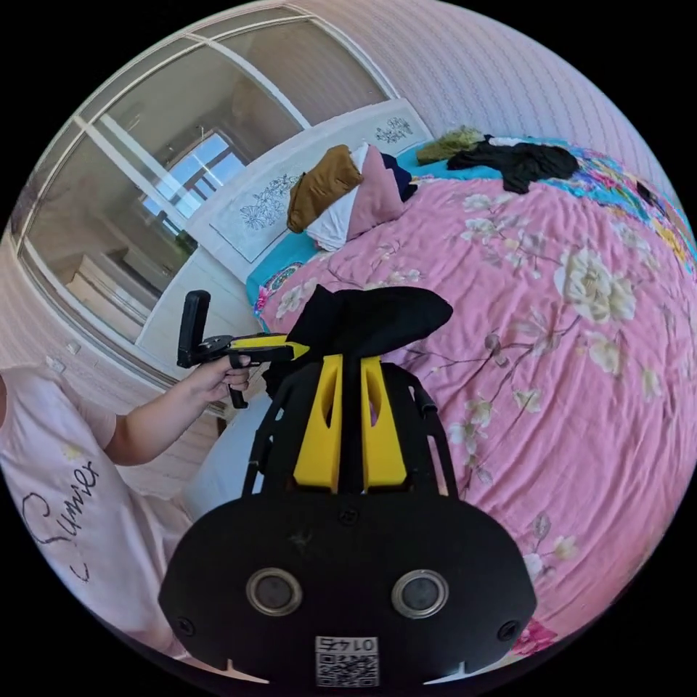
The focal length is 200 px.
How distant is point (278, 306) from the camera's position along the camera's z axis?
82.7cm

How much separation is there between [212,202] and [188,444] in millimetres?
1982

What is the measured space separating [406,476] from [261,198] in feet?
5.611

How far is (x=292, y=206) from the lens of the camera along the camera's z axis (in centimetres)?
78.6

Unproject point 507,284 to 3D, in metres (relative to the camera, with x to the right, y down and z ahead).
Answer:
(0.329, -0.151, 0.339)

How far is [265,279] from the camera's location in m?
1.141

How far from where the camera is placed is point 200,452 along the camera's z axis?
1.469m

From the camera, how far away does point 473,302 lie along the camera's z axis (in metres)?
0.365

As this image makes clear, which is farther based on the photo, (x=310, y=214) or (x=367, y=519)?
(x=310, y=214)

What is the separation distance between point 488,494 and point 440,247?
0.570m

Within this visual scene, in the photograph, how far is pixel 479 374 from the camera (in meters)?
0.297

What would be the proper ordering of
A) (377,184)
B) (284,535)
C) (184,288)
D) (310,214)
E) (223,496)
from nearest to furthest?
(284,535) → (223,496) → (377,184) → (310,214) → (184,288)

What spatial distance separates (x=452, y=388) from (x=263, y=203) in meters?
1.631

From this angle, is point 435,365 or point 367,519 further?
point 435,365

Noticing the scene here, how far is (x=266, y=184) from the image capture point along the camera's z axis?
1.068 meters

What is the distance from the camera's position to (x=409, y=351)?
1.244 ft

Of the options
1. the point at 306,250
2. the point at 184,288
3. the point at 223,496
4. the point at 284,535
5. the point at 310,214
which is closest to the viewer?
the point at 284,535

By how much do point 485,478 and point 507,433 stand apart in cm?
7.0

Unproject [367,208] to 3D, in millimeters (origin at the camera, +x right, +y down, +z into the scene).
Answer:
(59, -578, 675)

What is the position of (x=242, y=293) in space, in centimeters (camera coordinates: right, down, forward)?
(-94.4, -54.1, 155.8)

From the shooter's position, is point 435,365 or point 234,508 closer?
point 234,508

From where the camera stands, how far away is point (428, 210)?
605 millimetres

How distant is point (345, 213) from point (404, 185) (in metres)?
0.295
